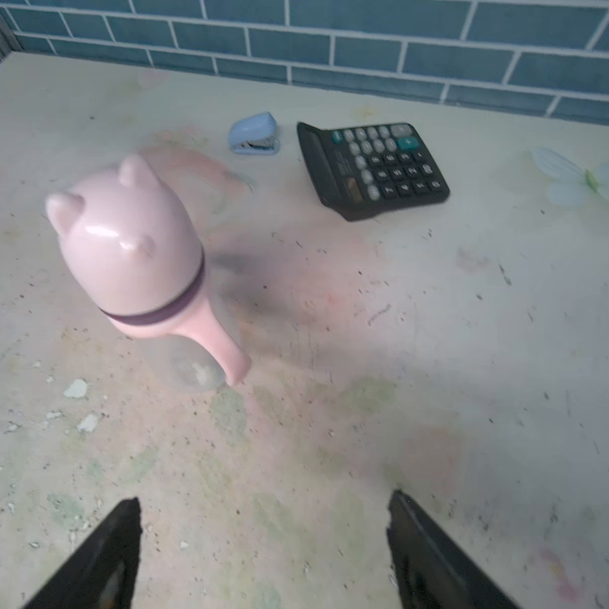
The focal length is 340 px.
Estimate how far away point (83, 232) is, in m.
0.16
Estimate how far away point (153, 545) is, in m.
0.26
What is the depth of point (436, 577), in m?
0.07
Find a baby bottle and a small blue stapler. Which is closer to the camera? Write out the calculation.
Baby bottle: at (133, 252), depth: about 15.9 cm
Small blue stapler: at (254, 135), depth: about 41.5 cm
Comparison: 15.9 < 41.5
Closer to the camera: baby bottle
